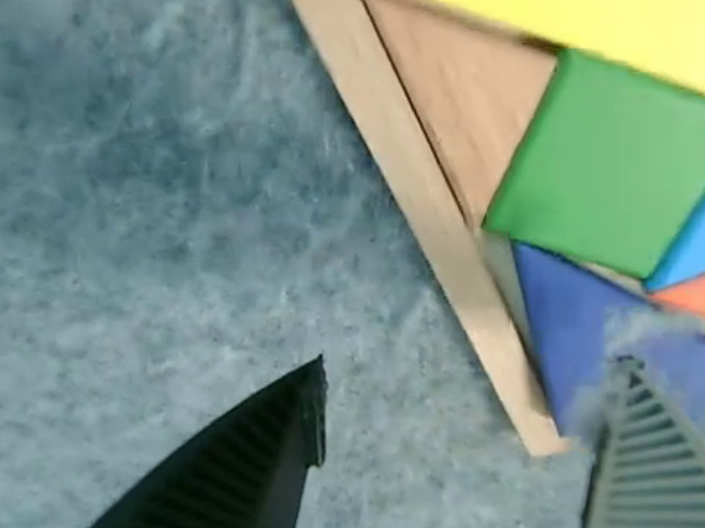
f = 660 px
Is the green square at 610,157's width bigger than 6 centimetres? no
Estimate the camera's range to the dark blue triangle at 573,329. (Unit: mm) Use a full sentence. The distance between the lens and the dark blue triangle at 573,329 is 131 millimetres.
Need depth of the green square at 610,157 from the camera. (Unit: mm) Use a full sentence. The depth of the green square at 610,157 is 118 millimetres.
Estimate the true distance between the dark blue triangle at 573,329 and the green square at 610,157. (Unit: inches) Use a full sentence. Taking depth into account, the dark blue triangle at 573,329 and the green square at 610,157 are 1.3 inches apart.
